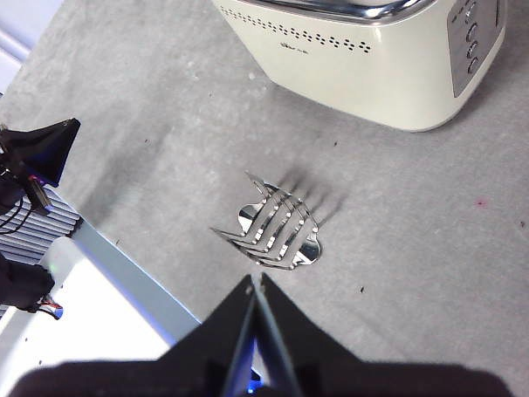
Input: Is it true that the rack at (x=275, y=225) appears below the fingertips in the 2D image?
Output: no
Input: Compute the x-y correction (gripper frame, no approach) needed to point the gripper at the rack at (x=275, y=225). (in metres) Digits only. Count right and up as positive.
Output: [0.021, -0.109]
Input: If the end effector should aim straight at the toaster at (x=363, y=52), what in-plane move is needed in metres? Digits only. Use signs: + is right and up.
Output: [0.080, 0.074]
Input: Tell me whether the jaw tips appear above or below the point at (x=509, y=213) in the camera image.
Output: below
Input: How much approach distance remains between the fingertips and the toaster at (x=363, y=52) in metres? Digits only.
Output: 0.216
